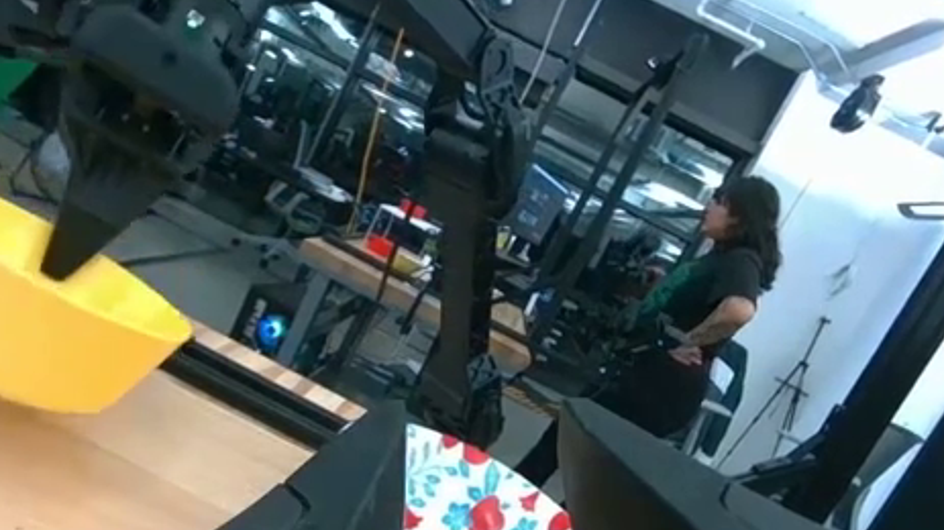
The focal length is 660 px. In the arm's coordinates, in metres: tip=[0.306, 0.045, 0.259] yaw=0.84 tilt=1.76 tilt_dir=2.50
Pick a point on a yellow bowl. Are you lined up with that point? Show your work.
Yellow bowl: at (54, 343)
Spot straight below the gripper: below the picture
Offset right in the picture ≈ -0.128 m
Offset up in the picture ≈ 0.122 m
Picture right, in the arm's axes = (cos(yaw), sin(yaw)) = (cos(0.84), sin(0.84)) = (0.667, 0.745)
Picture up, in the arm's axes = (-sin(yaw), cos(yaw)) = (-0.745, 0.667)
Move = offset right × picture right + offset up × picture up = -0.128 × (0.667, 0.745) + 0.122 × (-0.745, 0.667) = (-0.176, -0.014) m
Goal = tip + move = (0.306, 0.045) + (-0.176, -0.014) = (0.130, 0.031) m
Distance to move = √((-0.176)² + (-0.014)²) = 0.177 m
Lined up (within 0.02 m)? 0.177 ≥ 0.02, so no
